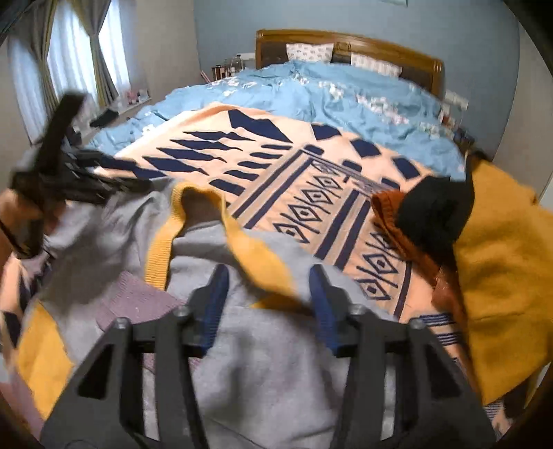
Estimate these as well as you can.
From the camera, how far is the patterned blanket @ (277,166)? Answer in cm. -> Somewhere near 29.9cm.
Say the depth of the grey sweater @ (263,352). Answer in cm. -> 13.0cm or so.
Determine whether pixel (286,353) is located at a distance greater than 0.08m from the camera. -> Yes
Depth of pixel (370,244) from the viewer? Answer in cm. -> About 21.0cm from the camera.
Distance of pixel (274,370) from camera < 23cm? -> Yes
